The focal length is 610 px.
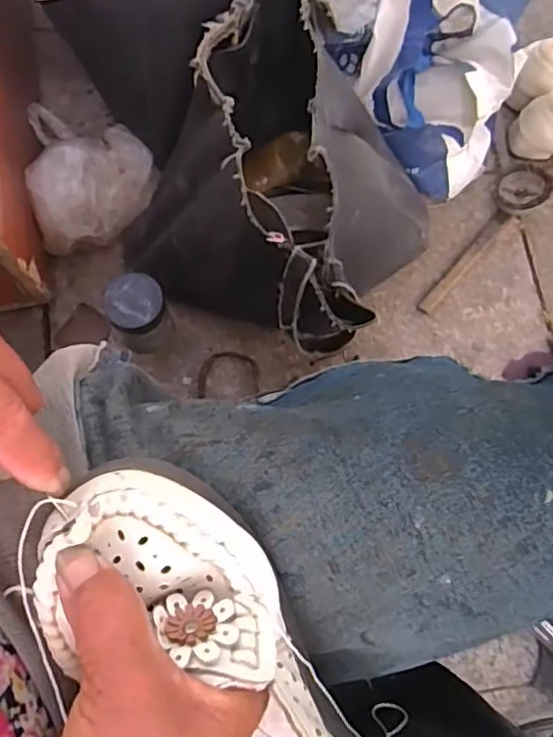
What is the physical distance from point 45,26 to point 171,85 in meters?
0.326

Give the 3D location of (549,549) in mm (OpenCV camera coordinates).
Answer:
(110, 73, 248)

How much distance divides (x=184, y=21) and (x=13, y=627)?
1.799ft

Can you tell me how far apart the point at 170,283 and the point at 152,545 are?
0.486 meters

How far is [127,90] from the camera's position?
62.9 centimetres

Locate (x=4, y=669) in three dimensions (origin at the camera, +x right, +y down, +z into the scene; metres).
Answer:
(-0.103, 0.114, 0.225)

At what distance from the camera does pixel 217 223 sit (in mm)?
533

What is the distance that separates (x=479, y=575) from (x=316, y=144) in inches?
15.58

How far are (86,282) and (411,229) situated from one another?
377mm

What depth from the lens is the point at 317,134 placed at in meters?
0.536

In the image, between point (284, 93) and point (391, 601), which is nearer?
point (391, 601)

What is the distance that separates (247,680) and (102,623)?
0.171 ft

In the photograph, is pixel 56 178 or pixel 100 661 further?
pixel 56 178

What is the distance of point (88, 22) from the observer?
0.564 m

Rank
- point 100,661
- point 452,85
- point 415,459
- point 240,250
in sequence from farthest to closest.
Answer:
1. point 452,85
2. point 240,250
3. point 415,459
4. point 100,661

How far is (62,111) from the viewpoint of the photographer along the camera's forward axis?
2.580ft

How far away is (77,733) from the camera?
176 millimetres

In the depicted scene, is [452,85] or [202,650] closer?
[202,650]

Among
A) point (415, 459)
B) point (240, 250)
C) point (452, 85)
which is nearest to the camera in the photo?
point (415, 459)

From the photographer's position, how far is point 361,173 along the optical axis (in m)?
0.573

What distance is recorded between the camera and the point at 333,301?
0.512m

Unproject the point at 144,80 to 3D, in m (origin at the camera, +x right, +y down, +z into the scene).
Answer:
(-0.133, -0.289, 0.616)

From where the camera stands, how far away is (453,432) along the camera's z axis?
264 millimetres
